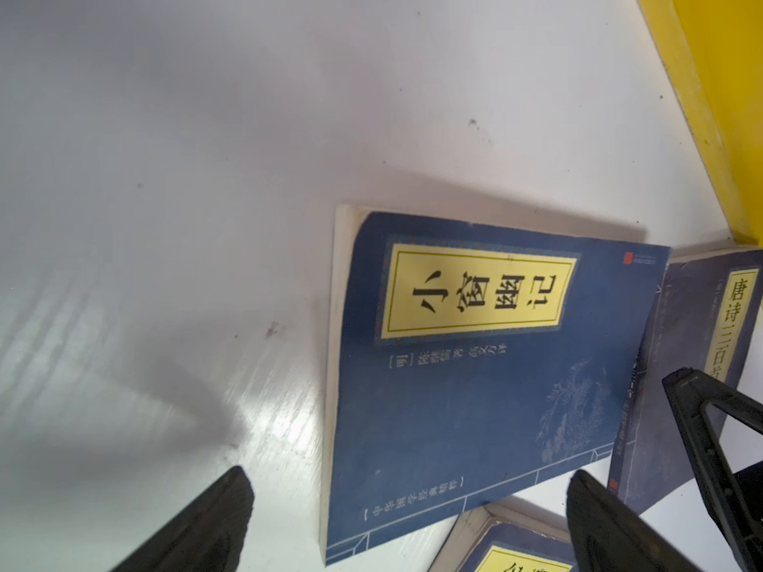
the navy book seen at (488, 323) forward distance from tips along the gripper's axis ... 0.05 m
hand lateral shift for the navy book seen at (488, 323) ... 0.03 m to the right
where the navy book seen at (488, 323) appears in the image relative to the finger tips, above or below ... above
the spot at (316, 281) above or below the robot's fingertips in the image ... above
